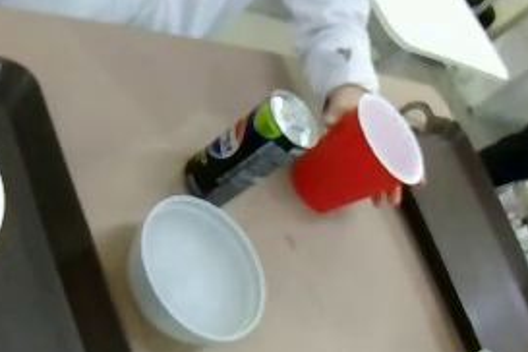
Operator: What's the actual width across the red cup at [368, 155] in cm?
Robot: 12.8 centimetres
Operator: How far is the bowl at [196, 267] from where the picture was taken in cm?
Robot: 54.8 centimetres
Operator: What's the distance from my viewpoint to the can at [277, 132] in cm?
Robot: 52.7 centimetres
